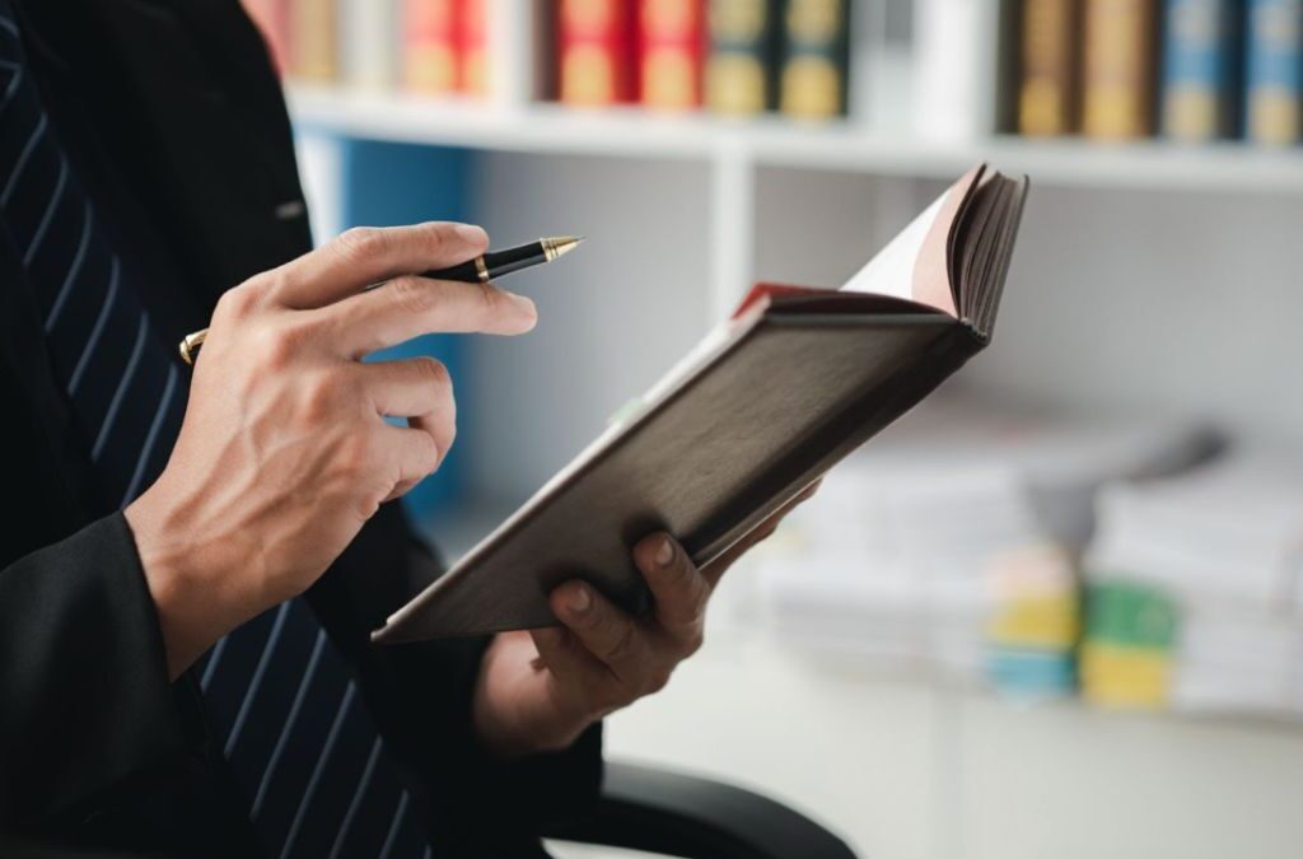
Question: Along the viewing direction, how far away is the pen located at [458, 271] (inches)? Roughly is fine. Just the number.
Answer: 30

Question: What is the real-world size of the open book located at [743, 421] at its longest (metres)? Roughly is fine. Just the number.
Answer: 0.24

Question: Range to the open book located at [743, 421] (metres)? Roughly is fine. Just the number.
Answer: 0.74

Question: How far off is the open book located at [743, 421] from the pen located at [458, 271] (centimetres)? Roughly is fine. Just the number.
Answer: 10

